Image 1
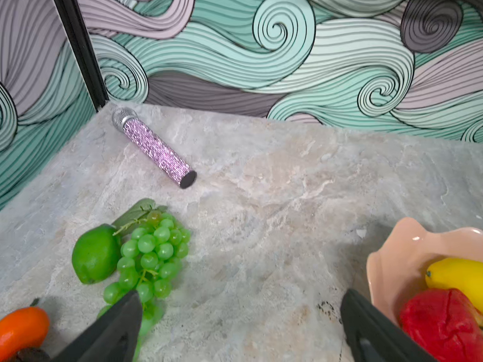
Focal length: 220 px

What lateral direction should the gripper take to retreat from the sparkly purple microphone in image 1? Right.
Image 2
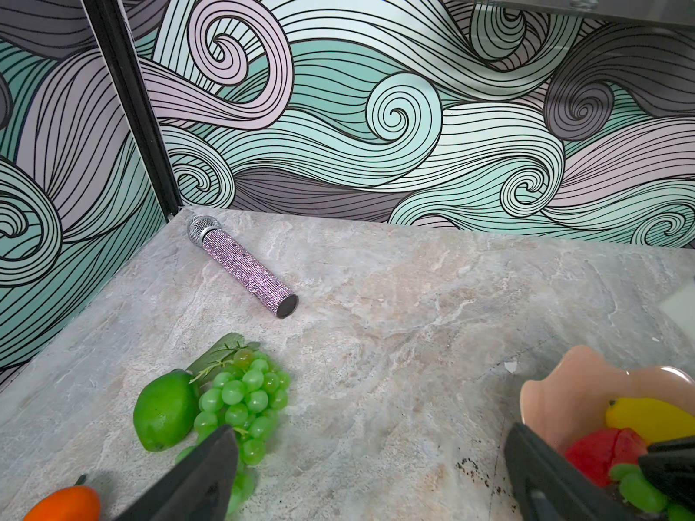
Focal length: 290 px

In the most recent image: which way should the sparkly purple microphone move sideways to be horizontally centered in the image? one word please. Right.
